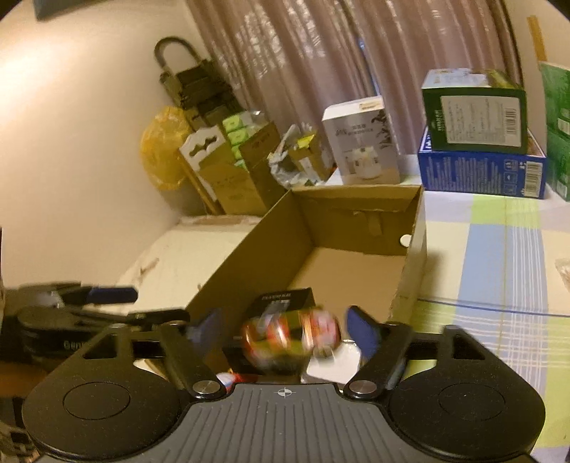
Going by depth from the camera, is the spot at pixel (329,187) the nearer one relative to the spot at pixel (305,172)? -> Yes.
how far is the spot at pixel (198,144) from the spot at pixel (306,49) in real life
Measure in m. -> Approx. 0.85 m.
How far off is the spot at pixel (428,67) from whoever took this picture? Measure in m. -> Approx. 1.01 m.
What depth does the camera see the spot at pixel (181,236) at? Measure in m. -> Approx. 1.46 m.
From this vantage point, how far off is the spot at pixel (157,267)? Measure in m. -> Approx. 1.29 m.
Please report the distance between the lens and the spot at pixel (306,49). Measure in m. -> Approx. 1.25 m.
